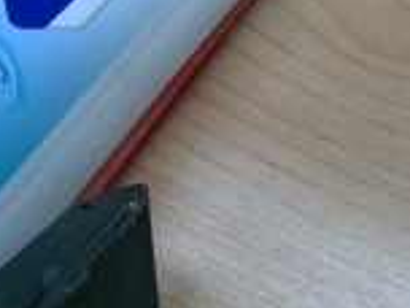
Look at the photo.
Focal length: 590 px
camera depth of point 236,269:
109 mm
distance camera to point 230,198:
117 mm
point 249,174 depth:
119 mm
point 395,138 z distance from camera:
116 mm
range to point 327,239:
108 mm
